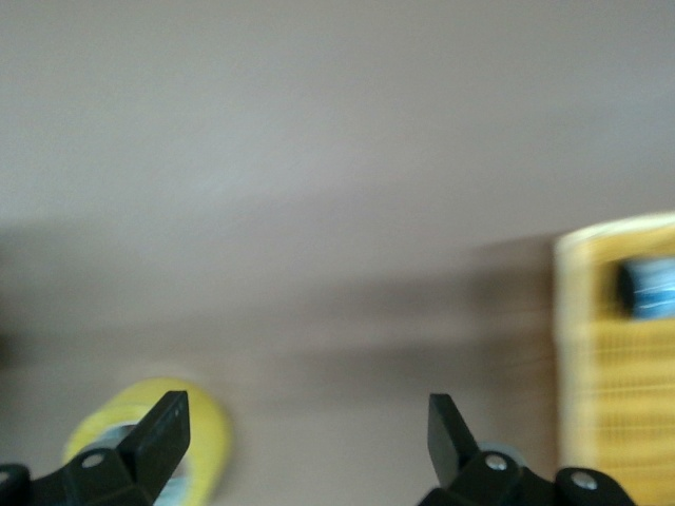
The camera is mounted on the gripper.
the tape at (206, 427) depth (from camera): 0.335 m
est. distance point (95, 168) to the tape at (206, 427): 0.234 m
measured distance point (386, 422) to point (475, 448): 0.246 m
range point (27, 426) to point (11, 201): 0.197 m
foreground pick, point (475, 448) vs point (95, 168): point (475, 448)
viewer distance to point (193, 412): 0.332 m
